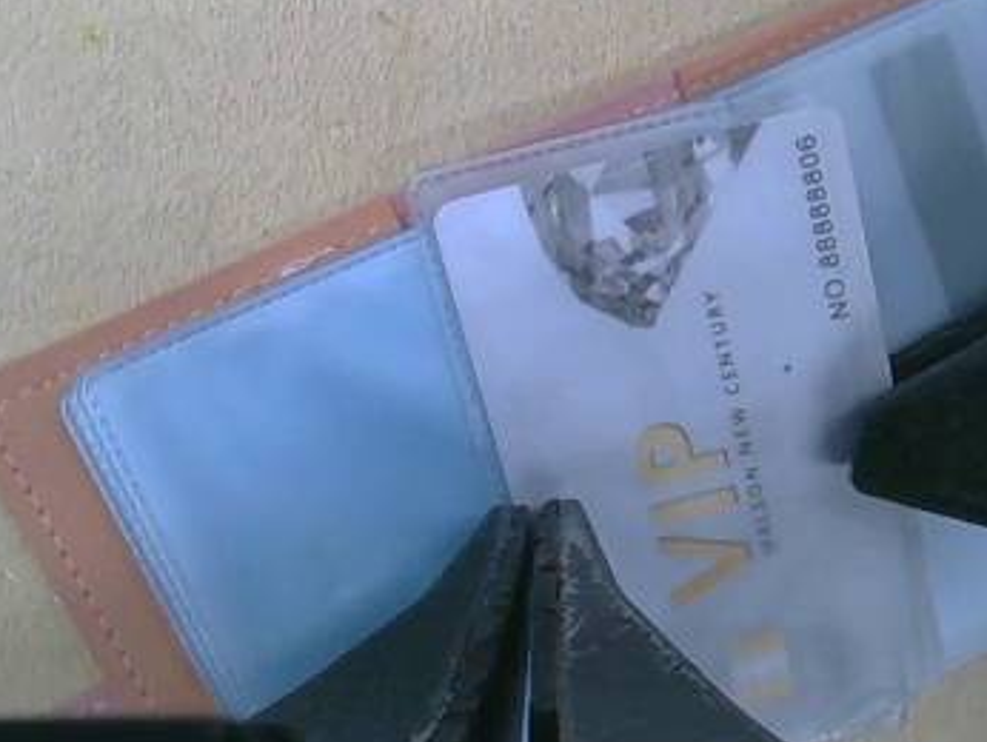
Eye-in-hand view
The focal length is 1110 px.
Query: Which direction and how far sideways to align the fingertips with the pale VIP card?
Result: 2 cm to the right.
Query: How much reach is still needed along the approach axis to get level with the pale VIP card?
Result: 3 cm.
